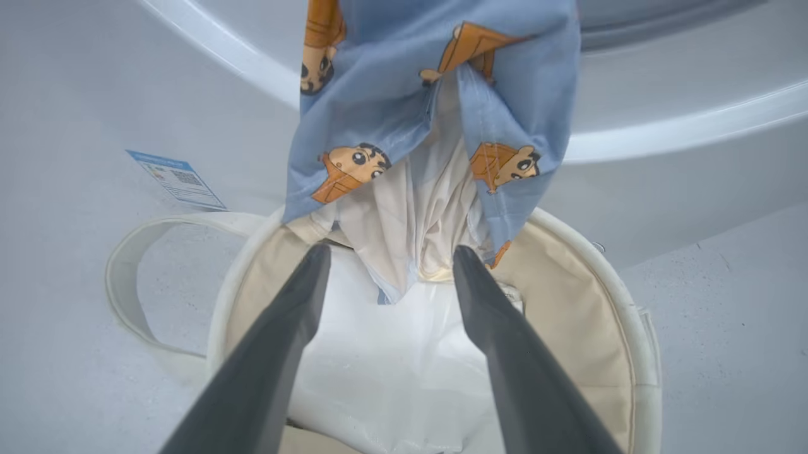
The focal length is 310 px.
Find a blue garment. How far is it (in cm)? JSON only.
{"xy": [386, 46], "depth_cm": 13.9}
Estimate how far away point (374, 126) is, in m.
0.179
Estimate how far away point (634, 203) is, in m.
0.266
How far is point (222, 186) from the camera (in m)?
0.353
